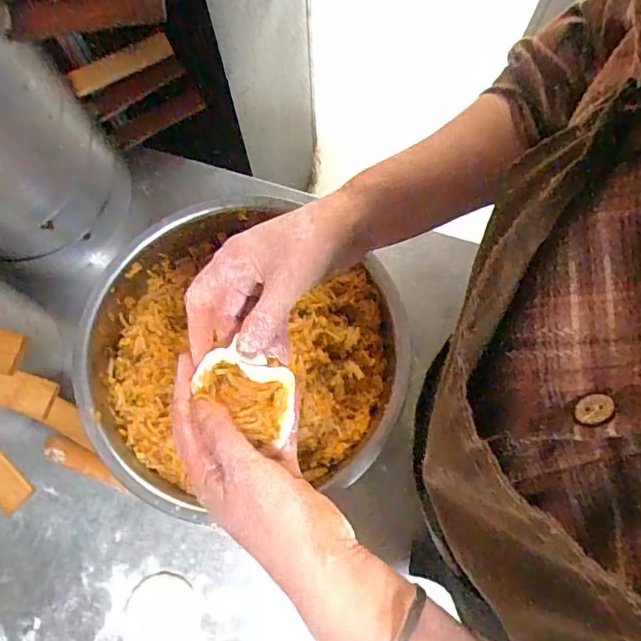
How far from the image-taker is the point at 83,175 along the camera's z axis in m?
0.514

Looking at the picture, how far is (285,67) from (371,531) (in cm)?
92.6

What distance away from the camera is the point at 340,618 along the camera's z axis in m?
0.256

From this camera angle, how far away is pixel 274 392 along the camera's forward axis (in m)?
0.329

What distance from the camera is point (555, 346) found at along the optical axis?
18.4 cm

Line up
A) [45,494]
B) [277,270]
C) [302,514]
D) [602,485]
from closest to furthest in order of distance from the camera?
1. [602,485]
2. [302,514]
3. [277,270]
4. [45,494]

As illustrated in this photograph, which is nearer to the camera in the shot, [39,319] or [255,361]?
[255,361]

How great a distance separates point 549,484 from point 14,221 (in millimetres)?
489

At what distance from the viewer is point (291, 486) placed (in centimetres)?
28.2

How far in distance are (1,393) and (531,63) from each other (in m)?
0.398

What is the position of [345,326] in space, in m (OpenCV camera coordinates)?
(0.024, 0.006, 0.504)

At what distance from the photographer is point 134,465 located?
46.7cm

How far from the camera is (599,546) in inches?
6.36

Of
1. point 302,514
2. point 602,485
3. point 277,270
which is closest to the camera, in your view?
point 602,485

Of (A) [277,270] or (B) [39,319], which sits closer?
(A) [277,270]

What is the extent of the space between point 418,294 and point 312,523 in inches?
14.51

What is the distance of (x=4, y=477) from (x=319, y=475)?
0.246 metres

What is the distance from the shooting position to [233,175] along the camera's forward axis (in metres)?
0.614

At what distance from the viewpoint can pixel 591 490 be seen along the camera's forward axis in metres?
0.168

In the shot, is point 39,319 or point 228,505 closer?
point 228,505

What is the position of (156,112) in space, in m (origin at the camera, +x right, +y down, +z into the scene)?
(-0.179, -0.227, 0.583)

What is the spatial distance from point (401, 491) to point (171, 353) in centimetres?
27.6

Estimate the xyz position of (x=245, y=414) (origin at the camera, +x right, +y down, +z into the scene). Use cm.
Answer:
(-4.5, 5.7, 32.2)
